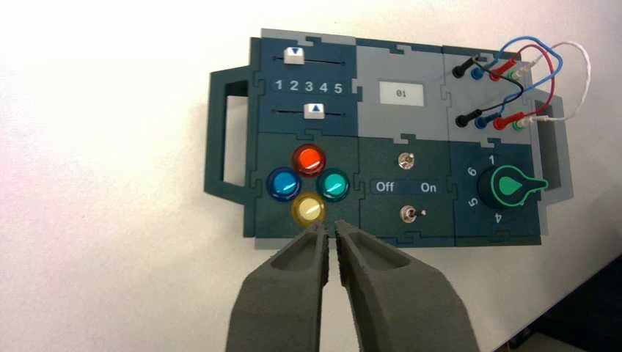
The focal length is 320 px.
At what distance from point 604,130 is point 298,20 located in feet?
1.553

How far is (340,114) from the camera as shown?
315mm

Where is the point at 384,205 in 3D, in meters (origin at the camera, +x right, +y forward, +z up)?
(0.072, 0.308, -0.028)

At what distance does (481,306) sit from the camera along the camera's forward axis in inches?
15.73

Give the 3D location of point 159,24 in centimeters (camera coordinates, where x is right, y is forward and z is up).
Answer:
(-18.6, 39.0, 18.8)

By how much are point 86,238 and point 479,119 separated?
442 mm

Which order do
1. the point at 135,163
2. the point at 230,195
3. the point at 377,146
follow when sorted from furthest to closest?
the point at 135,163
the point at 377,146
the point at 230,195

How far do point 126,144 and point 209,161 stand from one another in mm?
144

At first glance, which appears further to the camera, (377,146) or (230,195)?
(377,146)

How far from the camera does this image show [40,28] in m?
0.369

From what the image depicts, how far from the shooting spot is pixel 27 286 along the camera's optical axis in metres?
0.330

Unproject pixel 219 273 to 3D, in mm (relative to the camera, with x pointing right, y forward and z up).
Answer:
(-103, 359, -111)

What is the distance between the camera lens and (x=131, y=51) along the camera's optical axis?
0.380m

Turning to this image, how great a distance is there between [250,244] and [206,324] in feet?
0.324

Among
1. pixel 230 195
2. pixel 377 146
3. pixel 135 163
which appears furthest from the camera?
pixel 135 163

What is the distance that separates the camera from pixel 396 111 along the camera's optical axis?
325mm

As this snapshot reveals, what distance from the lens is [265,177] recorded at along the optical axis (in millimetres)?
295

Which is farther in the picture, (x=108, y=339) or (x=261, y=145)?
(x=108, y=339)

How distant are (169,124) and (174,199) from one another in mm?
90

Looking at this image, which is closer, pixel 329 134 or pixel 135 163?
pixel 329 134

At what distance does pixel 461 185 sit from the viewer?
1.062 ft

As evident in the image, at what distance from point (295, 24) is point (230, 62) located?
101 mm

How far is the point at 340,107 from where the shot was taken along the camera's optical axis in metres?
0.316
